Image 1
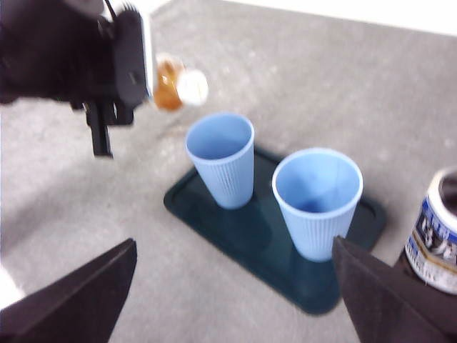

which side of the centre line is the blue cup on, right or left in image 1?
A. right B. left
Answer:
A
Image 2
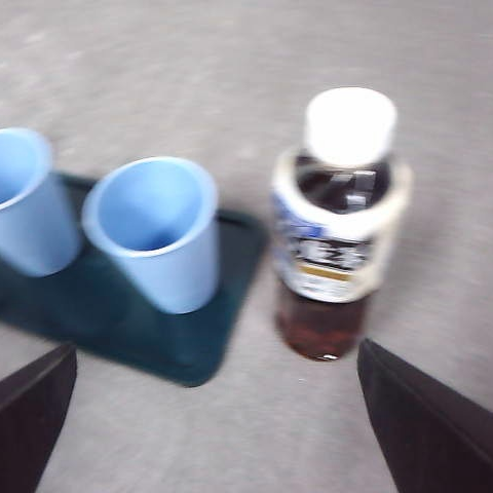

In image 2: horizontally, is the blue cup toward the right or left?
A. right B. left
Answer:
B
